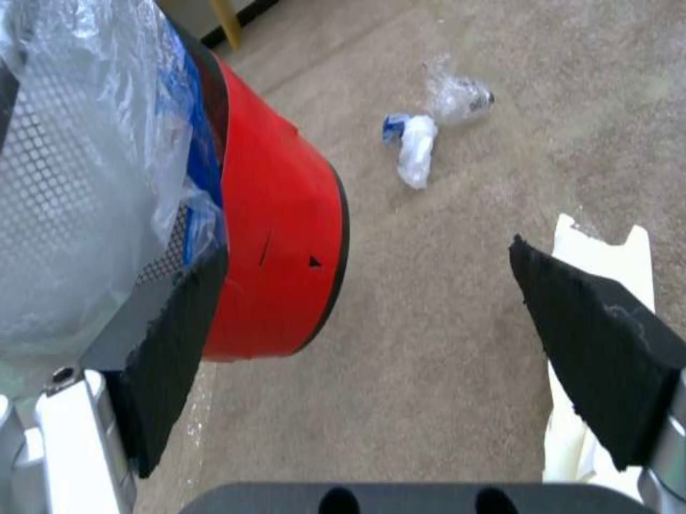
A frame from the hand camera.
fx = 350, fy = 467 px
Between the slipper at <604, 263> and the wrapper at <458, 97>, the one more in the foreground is the slipper.
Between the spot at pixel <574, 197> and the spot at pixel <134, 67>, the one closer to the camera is the spot at pixel <134, 67>.
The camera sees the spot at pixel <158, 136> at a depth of 15.5 cm.
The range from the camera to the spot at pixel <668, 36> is 50.0 cm.
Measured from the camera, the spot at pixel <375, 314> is 47.8 cm away.
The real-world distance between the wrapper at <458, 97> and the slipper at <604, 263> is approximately 30.4 cm.
